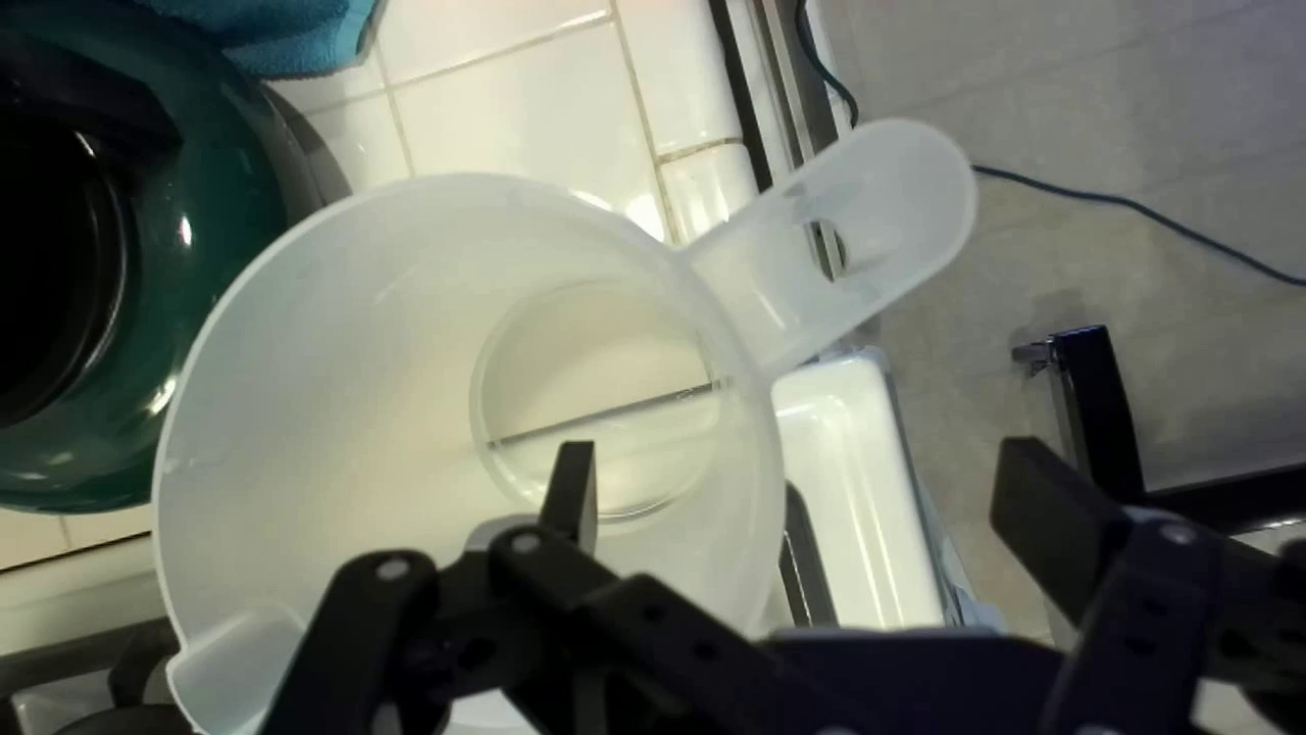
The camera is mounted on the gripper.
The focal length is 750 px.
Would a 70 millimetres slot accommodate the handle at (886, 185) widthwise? Yes.
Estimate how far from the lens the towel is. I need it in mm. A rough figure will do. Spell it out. Three hundred thirty-two millimetres.
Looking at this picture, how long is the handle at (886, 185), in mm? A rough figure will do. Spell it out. Fifty-one millimetres.
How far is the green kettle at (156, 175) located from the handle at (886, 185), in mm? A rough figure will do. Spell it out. Two hundred sixty-three millimetres.
